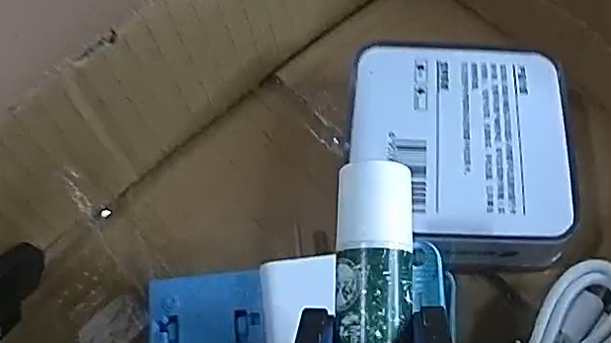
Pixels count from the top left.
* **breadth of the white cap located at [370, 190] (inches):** 0.6
